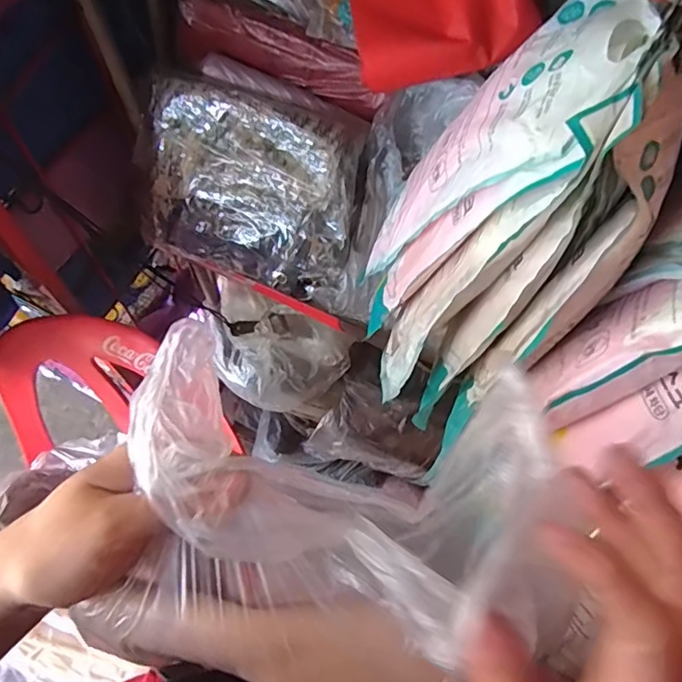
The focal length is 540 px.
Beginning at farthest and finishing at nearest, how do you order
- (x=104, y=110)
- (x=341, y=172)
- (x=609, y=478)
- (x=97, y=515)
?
(x=104, y=110) > (x=341, y=172) > (x=97, y=515) > (x=609, y=478)

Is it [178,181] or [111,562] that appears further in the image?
[178,181]

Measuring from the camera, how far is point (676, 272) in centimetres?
25.4

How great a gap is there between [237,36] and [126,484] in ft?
1.422

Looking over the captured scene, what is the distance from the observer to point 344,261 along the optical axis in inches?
20.51

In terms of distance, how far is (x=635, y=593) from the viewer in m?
0.136

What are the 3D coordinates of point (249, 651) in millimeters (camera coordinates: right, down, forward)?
(-35, 120, 206)

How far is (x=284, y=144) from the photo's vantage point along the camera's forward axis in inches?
19.47

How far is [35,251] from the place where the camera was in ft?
1.850

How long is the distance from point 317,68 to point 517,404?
16.58 inches

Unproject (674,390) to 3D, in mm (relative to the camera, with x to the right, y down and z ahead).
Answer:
(152, 23, 243)

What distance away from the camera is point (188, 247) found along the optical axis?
0.565 metres

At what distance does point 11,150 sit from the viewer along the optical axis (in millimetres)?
488

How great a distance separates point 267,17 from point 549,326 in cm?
38.7

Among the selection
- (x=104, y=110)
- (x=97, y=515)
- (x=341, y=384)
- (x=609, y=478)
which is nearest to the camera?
(x=609, y=478)

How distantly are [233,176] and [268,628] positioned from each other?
1.344 ft

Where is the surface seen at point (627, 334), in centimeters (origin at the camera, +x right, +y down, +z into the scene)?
(13.6, -0.3, 25.6)

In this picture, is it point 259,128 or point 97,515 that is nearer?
point 97,515

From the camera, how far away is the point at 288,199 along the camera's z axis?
504 mm

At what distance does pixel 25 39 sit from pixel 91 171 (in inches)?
6.48

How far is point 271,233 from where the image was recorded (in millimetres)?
518

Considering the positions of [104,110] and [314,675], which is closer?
[314,675]

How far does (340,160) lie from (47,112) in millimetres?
278
